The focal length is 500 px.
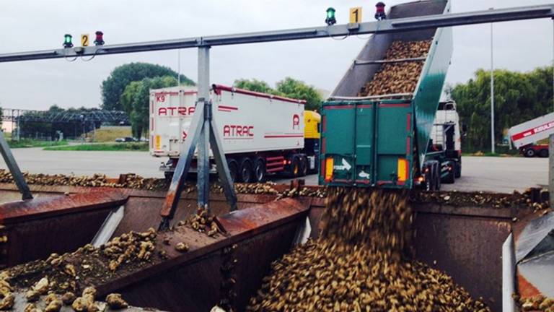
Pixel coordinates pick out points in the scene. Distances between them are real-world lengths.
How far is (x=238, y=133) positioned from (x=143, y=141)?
2067 inches

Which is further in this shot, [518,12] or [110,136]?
[110,136]

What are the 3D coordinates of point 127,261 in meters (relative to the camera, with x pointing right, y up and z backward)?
(-1.14, -0.80, -3.76)

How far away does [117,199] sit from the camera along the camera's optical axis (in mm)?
7289

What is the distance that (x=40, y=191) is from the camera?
8039 mm

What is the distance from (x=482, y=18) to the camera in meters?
5.54

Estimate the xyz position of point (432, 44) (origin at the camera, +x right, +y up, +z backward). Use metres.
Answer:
(2.62, 1.88, -8.35)

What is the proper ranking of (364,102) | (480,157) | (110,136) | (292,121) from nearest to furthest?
(364,102) → (292,121) → (480,157) → (110,136)

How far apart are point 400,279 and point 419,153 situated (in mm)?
2358

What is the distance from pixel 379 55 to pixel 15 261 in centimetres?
668

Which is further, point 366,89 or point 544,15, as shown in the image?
point 366,89

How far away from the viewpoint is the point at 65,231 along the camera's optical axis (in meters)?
6.34

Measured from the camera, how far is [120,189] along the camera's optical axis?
24.7 ft

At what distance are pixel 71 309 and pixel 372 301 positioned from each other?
3042 mm

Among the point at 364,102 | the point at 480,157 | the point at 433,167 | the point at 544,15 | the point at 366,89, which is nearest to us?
the point at 544,15

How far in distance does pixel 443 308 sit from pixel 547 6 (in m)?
3.37

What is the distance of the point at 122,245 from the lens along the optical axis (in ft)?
13.0

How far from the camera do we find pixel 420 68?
26.5 ft

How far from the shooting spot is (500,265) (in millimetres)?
5539

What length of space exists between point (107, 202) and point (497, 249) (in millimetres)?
5132

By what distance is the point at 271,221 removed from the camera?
18.6ft

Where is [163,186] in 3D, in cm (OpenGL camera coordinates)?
(-170, -46, -743)

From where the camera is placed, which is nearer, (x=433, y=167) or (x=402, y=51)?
(x=402, y=51)
